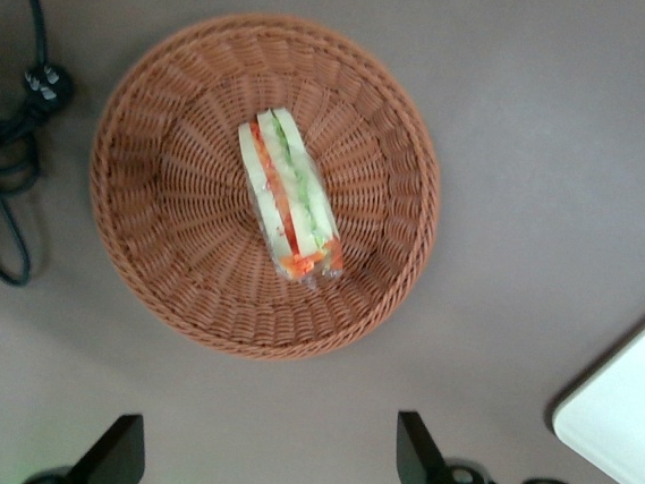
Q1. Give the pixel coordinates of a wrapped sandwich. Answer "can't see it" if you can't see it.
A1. (x=290, y=195)

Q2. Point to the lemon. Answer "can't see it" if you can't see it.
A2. can't see it

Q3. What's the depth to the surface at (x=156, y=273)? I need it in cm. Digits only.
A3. 40.8

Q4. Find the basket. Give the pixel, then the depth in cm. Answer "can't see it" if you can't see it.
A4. (x=171, y=195), 41.2 cm

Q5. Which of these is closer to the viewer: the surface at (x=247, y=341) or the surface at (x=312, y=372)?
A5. surface at (x=247, y=341)

